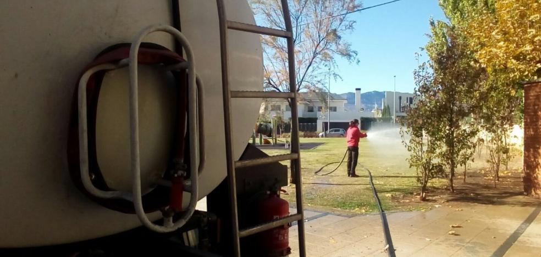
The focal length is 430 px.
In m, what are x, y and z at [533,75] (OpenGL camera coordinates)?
(5.17, 1.04, -8.48)

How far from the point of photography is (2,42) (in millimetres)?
1409

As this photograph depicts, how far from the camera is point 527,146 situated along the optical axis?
28.5 ft

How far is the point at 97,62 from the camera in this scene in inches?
58.9

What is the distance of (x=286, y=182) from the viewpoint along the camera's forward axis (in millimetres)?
2900

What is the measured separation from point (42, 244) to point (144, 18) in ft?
3.11

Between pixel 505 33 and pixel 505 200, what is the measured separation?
3335mm

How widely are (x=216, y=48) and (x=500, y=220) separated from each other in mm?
6732

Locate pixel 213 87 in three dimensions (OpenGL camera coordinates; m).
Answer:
(-0.27, 0.19, -2.02)

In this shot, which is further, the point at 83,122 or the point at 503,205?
the point at 503,205

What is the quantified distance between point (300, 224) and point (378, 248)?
3.65m

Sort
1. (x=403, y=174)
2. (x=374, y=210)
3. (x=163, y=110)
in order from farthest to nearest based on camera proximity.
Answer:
1. (x=403, y=174)
2. (x=374, y=210)
3. (x=163, y=110)

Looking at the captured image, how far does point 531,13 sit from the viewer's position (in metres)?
7.82

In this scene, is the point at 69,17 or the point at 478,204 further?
the point at 478,204

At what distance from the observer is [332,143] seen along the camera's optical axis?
1320 inches

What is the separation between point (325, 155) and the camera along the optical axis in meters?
21.0

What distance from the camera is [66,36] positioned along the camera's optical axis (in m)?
1.53

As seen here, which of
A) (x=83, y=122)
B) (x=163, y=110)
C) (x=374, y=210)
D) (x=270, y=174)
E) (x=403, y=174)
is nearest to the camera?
(x=83, y=122)

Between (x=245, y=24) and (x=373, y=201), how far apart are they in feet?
24.2

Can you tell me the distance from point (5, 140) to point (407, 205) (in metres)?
8.08

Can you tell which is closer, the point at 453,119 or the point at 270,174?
the point at 270,174

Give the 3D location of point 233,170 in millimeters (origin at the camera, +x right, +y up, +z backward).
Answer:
(-169, -192, -1971)

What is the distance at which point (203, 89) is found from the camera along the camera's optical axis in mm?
1826
